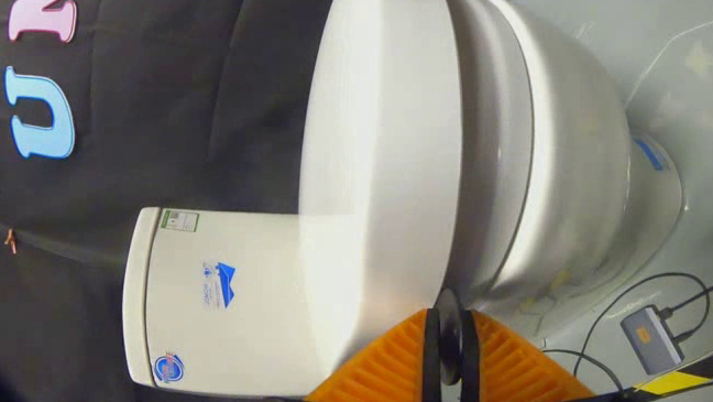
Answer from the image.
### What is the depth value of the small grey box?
Depth: 33 cm.

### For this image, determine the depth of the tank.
The tank sits about 47 cm away.

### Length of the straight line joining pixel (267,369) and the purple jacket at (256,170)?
The camera can't see the purple jacket from here.

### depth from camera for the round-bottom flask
I can't spot any round-bottom flask.

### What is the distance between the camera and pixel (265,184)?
Depth: 110 cm.

